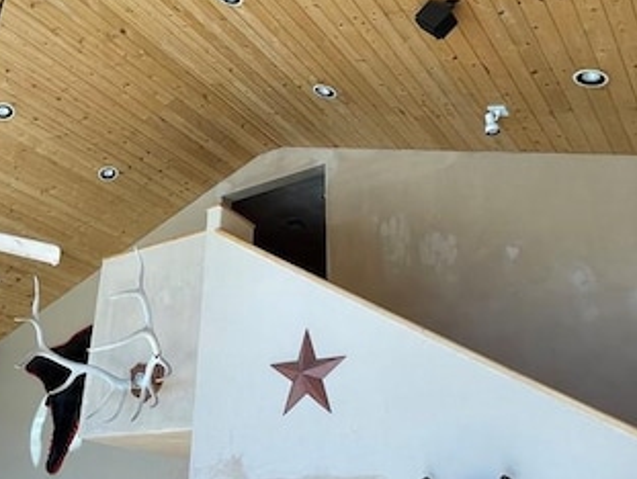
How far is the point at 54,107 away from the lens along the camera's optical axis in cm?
550

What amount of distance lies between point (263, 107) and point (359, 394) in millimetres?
3174

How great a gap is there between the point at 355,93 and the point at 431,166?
1111 millimetres

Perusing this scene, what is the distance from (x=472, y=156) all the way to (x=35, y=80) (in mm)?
3419

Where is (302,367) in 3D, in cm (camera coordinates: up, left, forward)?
(-62, 9, 368)

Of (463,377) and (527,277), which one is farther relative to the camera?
(527,277)

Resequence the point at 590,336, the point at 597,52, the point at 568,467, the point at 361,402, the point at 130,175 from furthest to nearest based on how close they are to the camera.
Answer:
the point at 130,175, the point at 590,336, the point at 597,52, the point at 361,402, the point at 568,467

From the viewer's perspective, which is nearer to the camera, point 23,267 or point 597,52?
point 597,52

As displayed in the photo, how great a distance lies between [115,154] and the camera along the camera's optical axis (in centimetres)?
631

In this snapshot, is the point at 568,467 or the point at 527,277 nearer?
the point at 568,467

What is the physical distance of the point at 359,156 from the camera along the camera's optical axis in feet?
21.4

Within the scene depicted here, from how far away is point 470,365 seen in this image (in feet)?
10.4

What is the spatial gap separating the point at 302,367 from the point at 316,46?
2152 millimetres

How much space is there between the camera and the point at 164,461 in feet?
21.7

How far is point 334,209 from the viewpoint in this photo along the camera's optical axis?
6.47 metres

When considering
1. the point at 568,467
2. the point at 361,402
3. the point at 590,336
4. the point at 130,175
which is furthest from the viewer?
the point at 130,175

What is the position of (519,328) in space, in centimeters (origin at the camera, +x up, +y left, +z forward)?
(-60, -137, 538)

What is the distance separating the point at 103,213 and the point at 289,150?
6.38ft

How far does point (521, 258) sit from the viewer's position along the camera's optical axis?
5546mm

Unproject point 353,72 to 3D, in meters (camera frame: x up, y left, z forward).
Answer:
(1.14, -0.23, 4.98)

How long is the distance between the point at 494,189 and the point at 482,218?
0.24 metres

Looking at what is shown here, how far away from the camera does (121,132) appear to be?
604 cm

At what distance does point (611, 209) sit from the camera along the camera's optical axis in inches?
210
